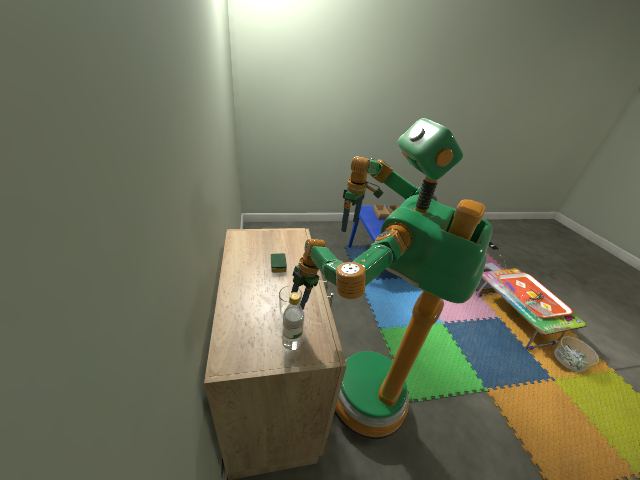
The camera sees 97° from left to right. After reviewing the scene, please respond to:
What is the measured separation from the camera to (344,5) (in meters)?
2.118

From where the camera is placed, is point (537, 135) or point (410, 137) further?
point (537, 135)

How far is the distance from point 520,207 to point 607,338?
1.915 meters

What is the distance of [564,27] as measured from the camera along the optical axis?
8.160 ft

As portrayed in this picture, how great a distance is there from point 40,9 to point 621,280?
4.161 metres

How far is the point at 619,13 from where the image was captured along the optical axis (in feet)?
8.216

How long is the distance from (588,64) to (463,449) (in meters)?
3.555

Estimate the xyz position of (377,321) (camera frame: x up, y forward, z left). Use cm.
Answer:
(-59.5, 206.5, -42.0)

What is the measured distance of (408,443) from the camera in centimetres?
143.4

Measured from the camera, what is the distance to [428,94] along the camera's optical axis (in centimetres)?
260.2

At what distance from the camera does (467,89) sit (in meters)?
2.642

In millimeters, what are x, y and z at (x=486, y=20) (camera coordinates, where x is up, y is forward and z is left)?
(1822, 2346, -1382)

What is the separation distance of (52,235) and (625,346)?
3.222 metres

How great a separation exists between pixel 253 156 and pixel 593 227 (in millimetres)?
4025

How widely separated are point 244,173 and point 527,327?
106.50 inches

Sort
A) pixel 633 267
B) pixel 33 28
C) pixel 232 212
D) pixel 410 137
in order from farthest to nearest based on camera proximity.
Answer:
pixel 633 267, pixel 232 212, pixel 410 137, pixel 33 28

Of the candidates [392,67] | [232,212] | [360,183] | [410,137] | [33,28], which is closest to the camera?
[33,28]

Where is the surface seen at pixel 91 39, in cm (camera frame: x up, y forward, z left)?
(23.1, 32.5, 26.3)

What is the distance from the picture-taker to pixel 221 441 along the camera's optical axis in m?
1.019

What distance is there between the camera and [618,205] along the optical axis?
315.1cm

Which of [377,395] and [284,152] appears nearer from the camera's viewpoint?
[377,395]

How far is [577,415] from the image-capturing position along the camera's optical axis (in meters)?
1.629

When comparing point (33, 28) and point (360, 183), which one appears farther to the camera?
point (360, 183)
